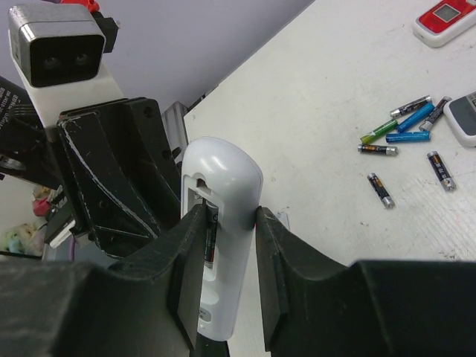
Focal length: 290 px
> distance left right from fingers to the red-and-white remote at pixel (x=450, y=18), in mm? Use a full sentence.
The lateral shift required before the jaws line up with the red-and-white remote at pixel (x=450, y=18) is 250 mm to the right.
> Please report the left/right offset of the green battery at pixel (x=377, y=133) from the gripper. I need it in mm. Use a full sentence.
The left/right displacement of the green battery at pixel (x=377, y=133) relative to the tool tip is 168 mm to the right.
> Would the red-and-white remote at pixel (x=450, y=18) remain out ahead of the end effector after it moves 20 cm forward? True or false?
true
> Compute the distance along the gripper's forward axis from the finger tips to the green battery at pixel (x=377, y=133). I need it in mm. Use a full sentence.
Along the tool axis, the green battery at pixel (x=377, y=133) sits beyond the tool tip by 178 mm.
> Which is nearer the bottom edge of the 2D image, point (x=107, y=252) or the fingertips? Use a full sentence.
Point (x=107, y=252) is closer to the bottom edge than the fingertips.
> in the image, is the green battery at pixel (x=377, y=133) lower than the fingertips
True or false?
False.
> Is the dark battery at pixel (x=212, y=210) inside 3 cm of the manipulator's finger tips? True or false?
true
